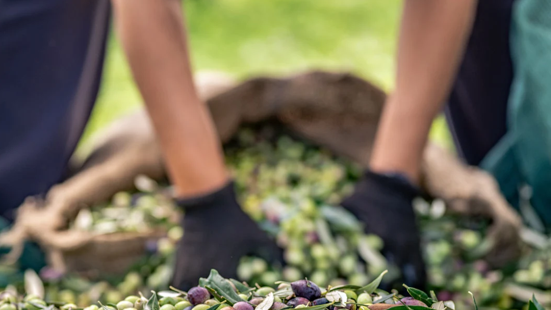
Please determine how far apart the black glove at (x=391, y=223) and the surface at (x=497, y=131) are. Report lengths in m.
0.366m

Is the burlap sack at a shallower depth than the surface at (x=351, y=206)?
no

what is distance of the black glove at (x=391, y=223) to the camera
Report lengths in m.
0.908m

Where along the depth axis is the surface at (x=245, y=254), counting from the camera? Report lengths in m.
0.869m

